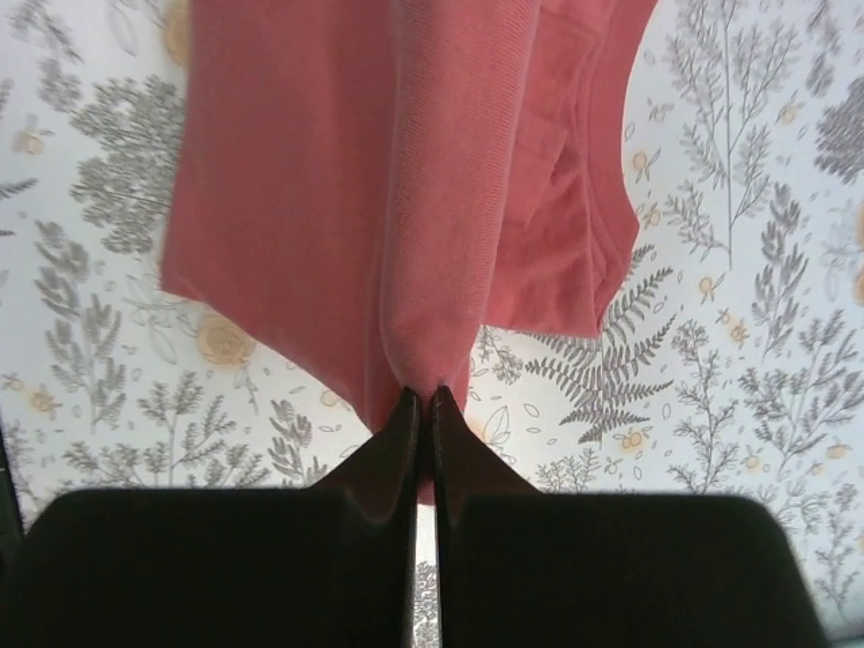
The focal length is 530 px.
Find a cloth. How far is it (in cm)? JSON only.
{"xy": [400, 182], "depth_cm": 13.4}
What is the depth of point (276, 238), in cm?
23.7
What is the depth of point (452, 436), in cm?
10.4
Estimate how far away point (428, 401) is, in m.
0.134
